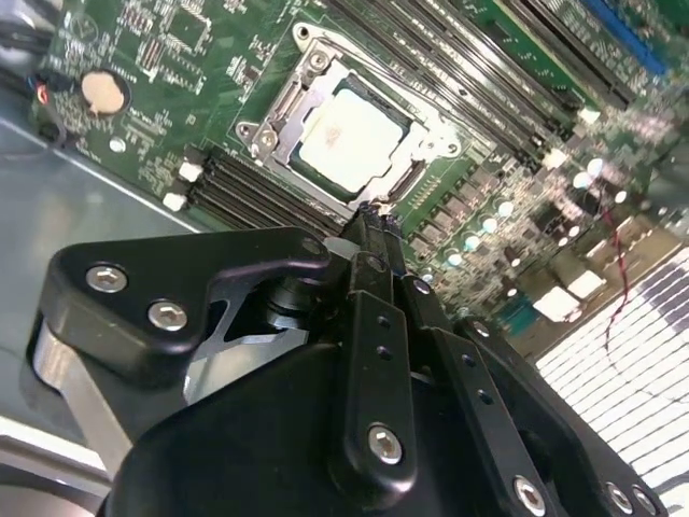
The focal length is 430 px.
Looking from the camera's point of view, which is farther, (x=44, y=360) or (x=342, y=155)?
(x=342, y=155)

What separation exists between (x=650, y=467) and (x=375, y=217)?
0.157m

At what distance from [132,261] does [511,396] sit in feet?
0.284

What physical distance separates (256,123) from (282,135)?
16mm

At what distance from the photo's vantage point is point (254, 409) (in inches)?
2.58

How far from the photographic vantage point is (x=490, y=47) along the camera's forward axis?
0.649 feet

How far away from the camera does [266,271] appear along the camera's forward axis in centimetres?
9.6

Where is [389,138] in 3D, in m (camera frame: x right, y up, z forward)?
(0.024, 0.059, 0.215)

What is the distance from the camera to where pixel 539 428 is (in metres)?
0.093

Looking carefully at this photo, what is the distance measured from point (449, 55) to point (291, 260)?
0.496 feet

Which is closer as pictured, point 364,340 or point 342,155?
point 364,340

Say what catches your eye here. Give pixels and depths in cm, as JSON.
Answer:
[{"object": "cpu cover", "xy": [278, 123], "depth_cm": 21.6}]

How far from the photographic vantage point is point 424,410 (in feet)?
0.268

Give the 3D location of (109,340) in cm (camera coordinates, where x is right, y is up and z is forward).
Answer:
(-3.6, -1.3, 6.5)

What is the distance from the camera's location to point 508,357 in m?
0.109

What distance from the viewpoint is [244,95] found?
0.213m

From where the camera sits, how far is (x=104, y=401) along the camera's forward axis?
63 mm

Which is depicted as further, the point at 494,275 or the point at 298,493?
the point at 494,275
